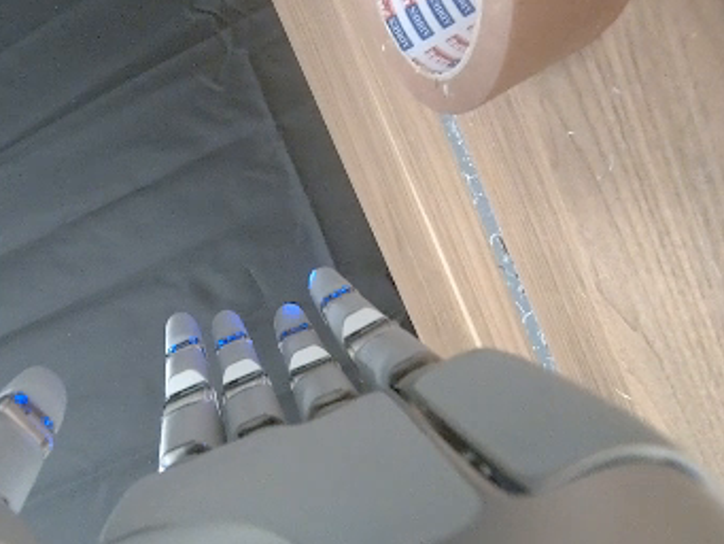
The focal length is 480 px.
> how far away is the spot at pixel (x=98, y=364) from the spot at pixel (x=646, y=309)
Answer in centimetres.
Best guess: 54.3 centimetres.
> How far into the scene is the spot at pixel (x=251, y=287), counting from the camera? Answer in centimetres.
Around 58.3 centimetres.
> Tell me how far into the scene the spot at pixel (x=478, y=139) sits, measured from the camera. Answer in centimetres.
Estimated at 31.0 centimetres.
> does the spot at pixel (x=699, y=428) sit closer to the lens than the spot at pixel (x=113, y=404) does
yes
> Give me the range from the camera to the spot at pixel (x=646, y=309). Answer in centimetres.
Depth: 25.3 centimetres.
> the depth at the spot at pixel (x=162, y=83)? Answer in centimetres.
I'd estimate 53.5 centimetres.
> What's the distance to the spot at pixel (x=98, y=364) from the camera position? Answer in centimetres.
53.6 centimetres or so.
